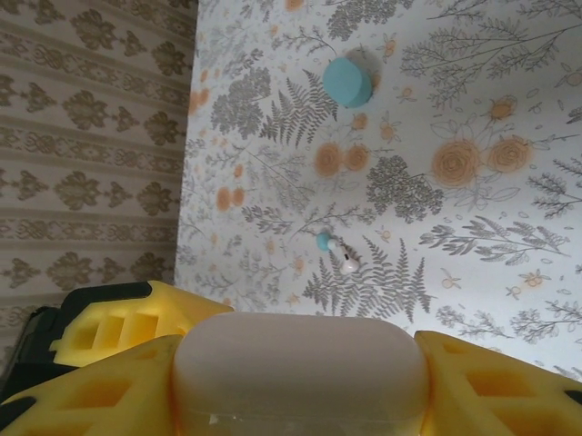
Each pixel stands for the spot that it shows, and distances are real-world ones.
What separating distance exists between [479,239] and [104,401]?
293 mm

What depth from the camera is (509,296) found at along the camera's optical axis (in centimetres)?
27.1

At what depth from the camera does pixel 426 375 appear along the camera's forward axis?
2.80 inches

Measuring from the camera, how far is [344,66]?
37.2 centimetres

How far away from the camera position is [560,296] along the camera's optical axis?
249mm

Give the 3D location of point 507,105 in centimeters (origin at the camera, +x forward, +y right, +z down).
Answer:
(28.0, 17.1, -8.9)

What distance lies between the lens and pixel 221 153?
0.579 meters

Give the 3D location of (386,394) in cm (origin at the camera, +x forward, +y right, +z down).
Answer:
(6.7, 1.7, 3.3)

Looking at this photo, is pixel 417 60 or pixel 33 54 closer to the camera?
pixel 417 60

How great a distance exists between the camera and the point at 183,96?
73.9 centimetres

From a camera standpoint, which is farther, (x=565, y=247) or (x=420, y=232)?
(x=420, y=232)

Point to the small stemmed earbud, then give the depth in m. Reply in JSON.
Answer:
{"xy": [339, 253], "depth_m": 0.392}

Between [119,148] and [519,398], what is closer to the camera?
[519,398]

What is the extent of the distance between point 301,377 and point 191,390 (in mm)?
22

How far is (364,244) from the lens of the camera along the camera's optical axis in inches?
14.56

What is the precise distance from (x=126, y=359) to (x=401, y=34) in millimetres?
379

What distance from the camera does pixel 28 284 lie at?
1.890 ft

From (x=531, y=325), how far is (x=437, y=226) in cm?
10.3

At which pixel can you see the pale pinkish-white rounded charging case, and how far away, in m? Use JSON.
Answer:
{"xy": [300, 376], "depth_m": 0.067}
